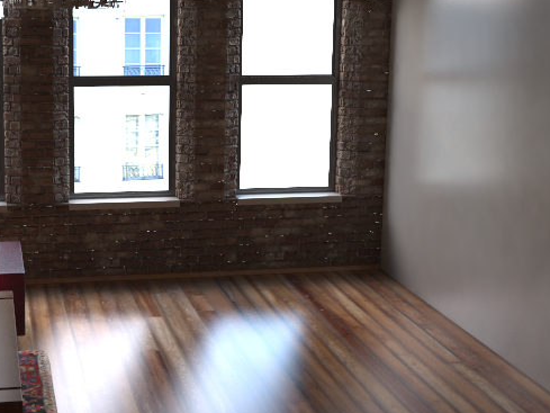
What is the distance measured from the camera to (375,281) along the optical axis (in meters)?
8.82

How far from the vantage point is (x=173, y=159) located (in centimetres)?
862

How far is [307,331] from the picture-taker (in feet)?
24.6

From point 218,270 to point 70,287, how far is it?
4.35 ft

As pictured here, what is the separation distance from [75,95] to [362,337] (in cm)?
309

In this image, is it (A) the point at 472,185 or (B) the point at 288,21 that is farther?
(B) the point at 288,21

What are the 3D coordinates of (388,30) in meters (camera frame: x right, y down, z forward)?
(0.99, -1.53, 8.75)

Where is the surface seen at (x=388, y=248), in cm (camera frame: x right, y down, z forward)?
(99, 36, 902)

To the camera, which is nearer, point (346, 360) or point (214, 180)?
point (346, 360)

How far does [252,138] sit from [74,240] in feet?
5.88

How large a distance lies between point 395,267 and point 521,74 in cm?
263

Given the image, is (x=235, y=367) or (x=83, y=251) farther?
(x=83, y=251)

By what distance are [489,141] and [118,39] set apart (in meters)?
3.17

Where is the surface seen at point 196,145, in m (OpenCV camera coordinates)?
(-0.67, -0.52, 8.49)

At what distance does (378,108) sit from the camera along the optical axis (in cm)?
890

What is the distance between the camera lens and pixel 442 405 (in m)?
6.33

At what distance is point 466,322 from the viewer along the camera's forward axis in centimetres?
768

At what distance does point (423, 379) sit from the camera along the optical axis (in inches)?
264

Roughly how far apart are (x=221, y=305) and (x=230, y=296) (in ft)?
0.81

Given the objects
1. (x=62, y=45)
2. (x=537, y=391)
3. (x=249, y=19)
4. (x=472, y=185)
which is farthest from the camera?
(x=249, y=19)

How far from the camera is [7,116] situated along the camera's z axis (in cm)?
804

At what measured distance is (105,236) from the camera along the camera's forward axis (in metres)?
8.44

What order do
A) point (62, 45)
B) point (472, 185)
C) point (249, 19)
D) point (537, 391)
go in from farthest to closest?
point (249, 19)
point (62, 45)
point (472, 185)
point (537, 391)
